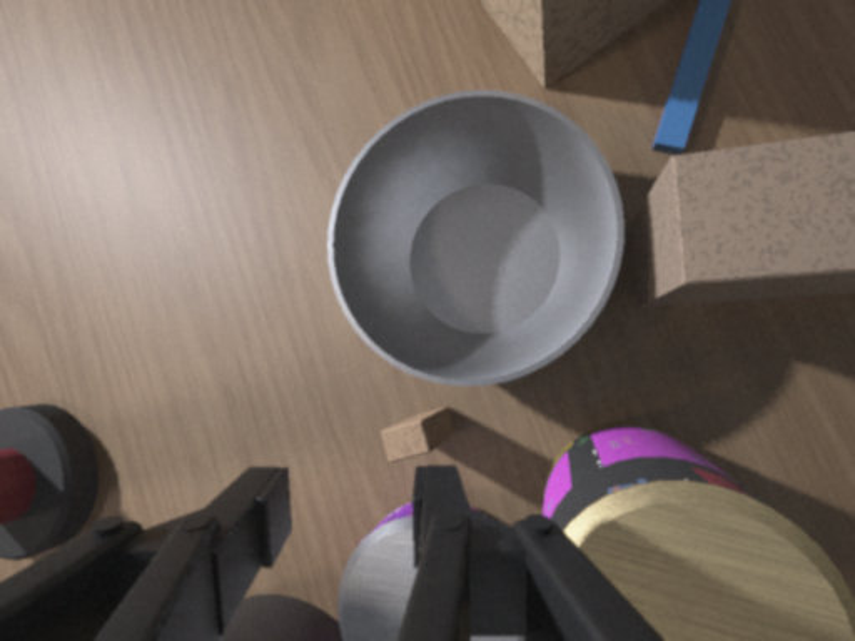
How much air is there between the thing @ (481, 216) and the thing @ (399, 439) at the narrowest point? 16 mm.
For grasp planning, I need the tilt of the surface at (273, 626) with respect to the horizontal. 84°.
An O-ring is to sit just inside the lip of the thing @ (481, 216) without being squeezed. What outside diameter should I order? 114 mm.
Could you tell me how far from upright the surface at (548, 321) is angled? 36°.
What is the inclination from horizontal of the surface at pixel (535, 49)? 90°.
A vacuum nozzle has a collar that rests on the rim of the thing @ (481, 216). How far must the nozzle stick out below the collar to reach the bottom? 48 mm.
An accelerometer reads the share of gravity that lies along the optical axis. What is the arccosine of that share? 15°.
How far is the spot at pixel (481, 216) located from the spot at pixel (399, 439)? 115 mm.
